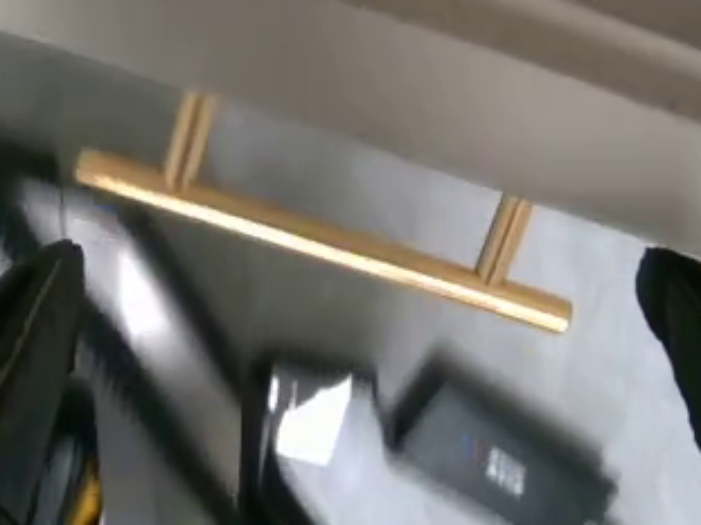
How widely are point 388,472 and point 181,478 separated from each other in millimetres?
301

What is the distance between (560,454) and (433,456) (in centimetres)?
11.8

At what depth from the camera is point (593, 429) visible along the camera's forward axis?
2.322 ft

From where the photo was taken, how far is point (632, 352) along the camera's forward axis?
69.0 cm

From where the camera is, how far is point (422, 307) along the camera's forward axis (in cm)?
67.9

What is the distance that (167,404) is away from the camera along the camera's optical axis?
0.434 metres

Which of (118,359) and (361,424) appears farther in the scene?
(361,424)

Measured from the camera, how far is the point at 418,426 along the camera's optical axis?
675mm

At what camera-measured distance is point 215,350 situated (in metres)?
0.446

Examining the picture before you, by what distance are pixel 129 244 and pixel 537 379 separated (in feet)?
1.412

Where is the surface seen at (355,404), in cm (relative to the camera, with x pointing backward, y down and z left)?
(-69.4, 13.4, -0.4)

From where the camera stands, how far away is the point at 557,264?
2.168ft

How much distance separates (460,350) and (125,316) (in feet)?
1.174

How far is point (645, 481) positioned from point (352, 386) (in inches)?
11.80

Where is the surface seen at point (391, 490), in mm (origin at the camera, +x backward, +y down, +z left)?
(-706, 219, -39)

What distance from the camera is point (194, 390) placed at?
43.9 centimetres

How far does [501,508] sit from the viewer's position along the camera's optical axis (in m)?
0.701

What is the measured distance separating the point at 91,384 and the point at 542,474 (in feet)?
1.454

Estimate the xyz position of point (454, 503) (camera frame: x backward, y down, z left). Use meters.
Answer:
(-0.710, 0.233, -0.099)
